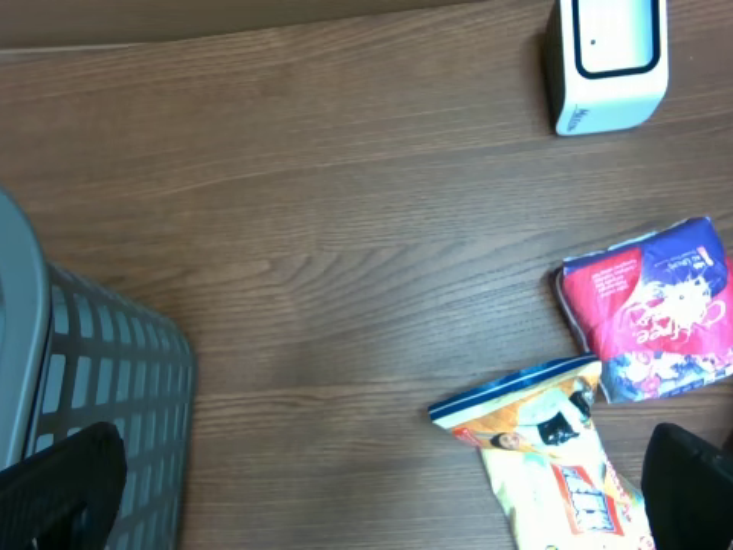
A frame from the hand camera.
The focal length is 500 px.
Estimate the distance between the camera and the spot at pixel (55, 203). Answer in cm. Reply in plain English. The depth of the spot at pixel (55, 203) is 51.9 centimetres.
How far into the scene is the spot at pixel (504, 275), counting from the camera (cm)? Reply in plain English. The depth of the spot at pixel (504, 275) is 46.5 centimetres.
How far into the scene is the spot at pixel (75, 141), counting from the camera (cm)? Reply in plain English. From the lens, the spot at pixel (75, 141) is about 53.1 centimetres away.
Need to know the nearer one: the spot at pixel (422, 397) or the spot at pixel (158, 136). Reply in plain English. The spot at pixel (422, 397) and the spot at pixel (158, 136) differ in depth, and the closer of them is the spot at pixel (422, 397).
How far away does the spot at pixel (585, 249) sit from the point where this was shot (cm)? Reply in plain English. The distance from the camera to the spot at pixel (585, 249) is 46.3 centimetres.
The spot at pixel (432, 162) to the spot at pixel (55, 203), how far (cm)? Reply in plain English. The straight-line distance between the spot at pixel (432, 162) and the spot at pixel (55, 203) is 39.2 centimetres.
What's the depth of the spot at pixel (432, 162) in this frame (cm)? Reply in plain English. In camera coordinates, the spot at pixel (432, 162) has a depth of 49.2 centimetres.
